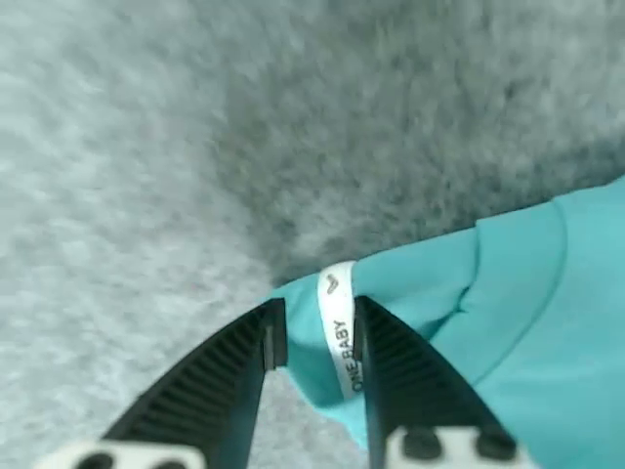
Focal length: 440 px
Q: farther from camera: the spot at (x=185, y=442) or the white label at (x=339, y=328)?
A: the white label at (x=339, y=328)
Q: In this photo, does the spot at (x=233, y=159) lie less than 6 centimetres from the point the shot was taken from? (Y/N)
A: N
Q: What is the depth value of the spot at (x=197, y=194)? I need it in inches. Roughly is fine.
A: 5 inches
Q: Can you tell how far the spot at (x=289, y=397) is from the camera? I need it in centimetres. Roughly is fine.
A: 15 centimetres
